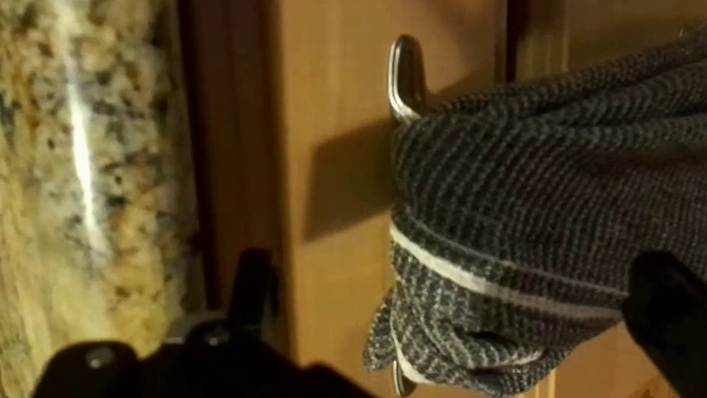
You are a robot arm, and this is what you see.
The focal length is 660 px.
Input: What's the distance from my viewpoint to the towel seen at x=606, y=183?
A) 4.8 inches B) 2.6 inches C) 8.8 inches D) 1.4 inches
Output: C
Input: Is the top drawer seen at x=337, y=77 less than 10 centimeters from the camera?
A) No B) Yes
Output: A
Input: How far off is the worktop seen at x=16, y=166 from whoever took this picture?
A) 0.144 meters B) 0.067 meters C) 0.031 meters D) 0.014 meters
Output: A
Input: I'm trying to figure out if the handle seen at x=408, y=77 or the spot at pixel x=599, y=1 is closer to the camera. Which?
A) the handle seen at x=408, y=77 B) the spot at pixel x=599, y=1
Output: A
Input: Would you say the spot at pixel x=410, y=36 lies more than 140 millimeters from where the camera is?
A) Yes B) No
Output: A
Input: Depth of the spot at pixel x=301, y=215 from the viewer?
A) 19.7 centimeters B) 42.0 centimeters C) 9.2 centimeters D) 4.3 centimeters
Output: A
